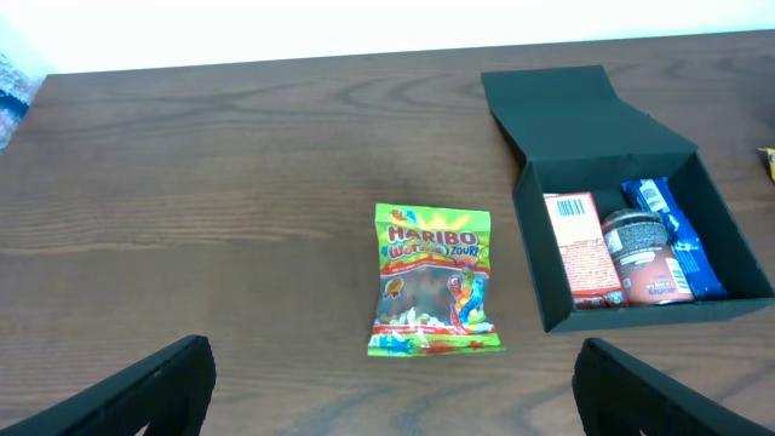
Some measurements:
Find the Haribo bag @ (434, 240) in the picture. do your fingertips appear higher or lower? lower
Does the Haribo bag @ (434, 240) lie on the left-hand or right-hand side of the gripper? right
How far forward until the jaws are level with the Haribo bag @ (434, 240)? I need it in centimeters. 33.3 cm
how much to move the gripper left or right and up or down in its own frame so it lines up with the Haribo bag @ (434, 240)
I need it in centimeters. right by 5.1 cm; down by 15.4 cm
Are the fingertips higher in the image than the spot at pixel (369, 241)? no
